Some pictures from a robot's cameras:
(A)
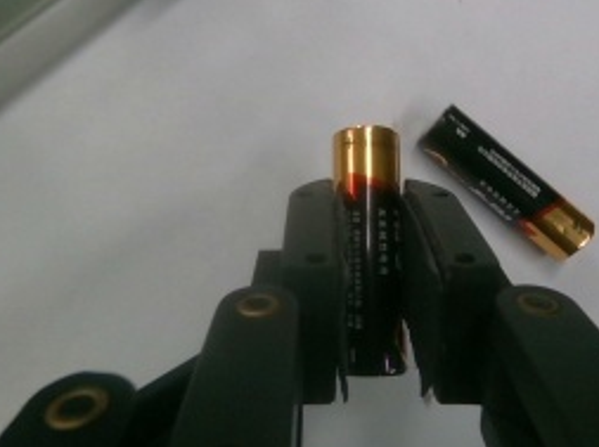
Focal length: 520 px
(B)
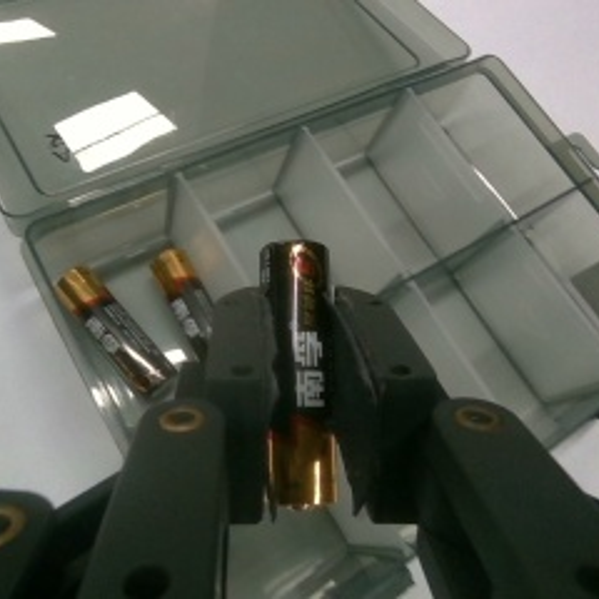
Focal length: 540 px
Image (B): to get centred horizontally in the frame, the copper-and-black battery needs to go right.
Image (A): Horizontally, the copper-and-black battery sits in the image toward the right.
